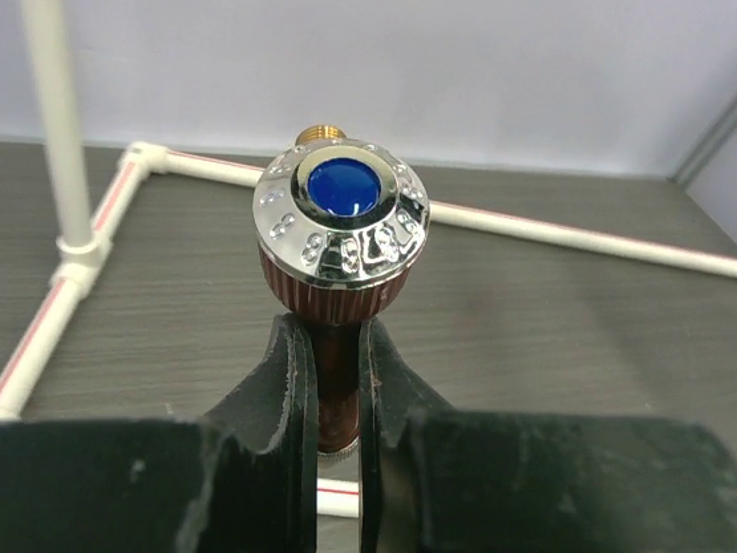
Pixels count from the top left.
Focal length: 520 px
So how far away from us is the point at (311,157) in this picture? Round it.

About 11 cm from the camera.

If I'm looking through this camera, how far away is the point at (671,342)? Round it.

It's 64 cm away.

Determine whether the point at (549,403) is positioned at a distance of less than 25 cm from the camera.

No

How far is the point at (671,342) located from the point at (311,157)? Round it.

Close to 66 cm.

